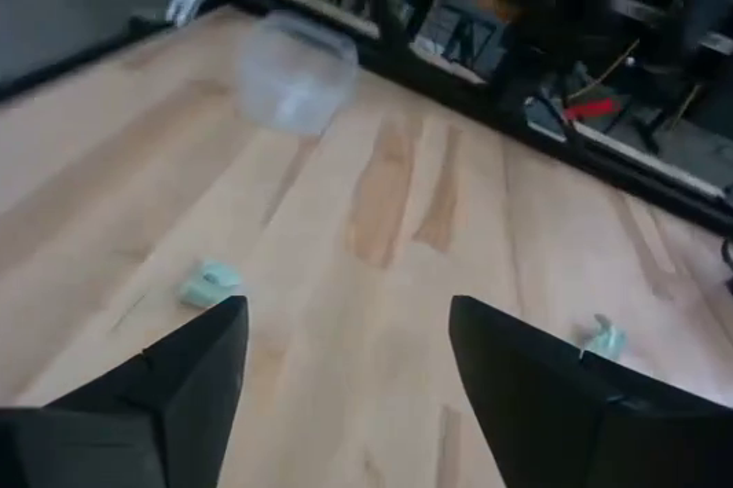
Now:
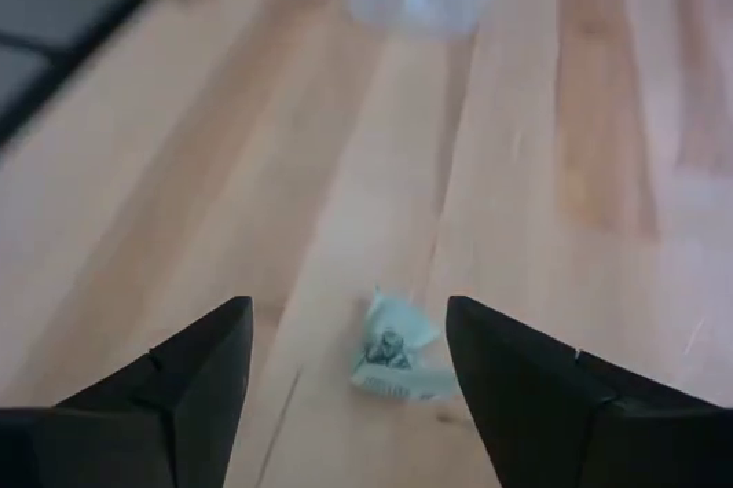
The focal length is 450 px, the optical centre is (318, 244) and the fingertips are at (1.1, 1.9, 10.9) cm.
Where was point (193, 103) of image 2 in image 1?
[113, 133]
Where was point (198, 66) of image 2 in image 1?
[123, 113]
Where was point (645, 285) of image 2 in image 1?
[371, 291]
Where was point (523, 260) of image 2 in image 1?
[304, 263]
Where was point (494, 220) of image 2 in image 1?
[295, 239]
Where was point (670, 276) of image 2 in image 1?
[387, 290]
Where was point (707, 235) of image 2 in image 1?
[415, 275]
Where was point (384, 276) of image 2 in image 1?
[217, 250]
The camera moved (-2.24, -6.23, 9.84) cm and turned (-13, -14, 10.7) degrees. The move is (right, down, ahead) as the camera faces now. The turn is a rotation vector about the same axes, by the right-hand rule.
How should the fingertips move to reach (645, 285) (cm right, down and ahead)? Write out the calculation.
In image 1: (371, 291)
Lens distortion: small
Without the rotation = (371, 291) rotated by (13, 14, -10.7) degrees = (487, 166)
Shift in x = 487 - 645 = -158 px
Pixels from centre = 487 - 318 = 169 px
Depth = (focal length * move right - pixels from centre * move ahead) / shift = (450 * (-2.24) - 169 * 9.84) / (-158) = (-1008 - 1662.96) / (-158) = -2670.96 / (-158) = 16.9 cm
Right of the camera: about 12.5 cm
Down from the camera: about 1.5 cm
From the fingertips = (right, down, depth) - fingertips = (12.5, 1.5, 16.9) - (1.1, 1.9, 10.9) = (11.4, -0.4, 6.0) cm
Between the fingers? no
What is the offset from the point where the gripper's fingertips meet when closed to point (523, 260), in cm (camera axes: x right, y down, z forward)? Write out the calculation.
In image 1: (304, 263)
Lens distortion: small
Without the rotation = (304, 263) rotated by (13, 14, -10.7) degrees = (410, 151)
Shift in x = 410 - 523 = -113 px
Pixels from centre = 410 - 318 = 92 px
Depth = (focal length * move right - pixels from centre * move ahead) / shift = (450 * (-2.24) - 92 * 9.84) / (-113) = (-1008 - 905.28) / (-113) = -1913.28 / (-113) = 16.9 cm
Right of the camera = (x - centre x) * depth / focal length = (523 - 318) * 16.9 / 450 = 7.7 cm
Down from the camera = (y - centre y) * depth / focal length = (260 - 244) * 16.9 / 450 = 0.6 cm
From the fingertips = (right, down, depth) - fingertips = (7.7, 0.6, 16.9) - (1.1, 1.9, 10.9) = (6.6, -1.3, 6.0) cm
Between the fingers? no
